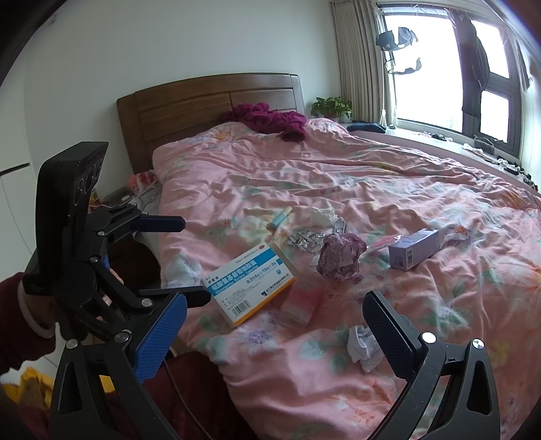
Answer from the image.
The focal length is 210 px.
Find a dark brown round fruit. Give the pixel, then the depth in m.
no dark brown round fruit in view
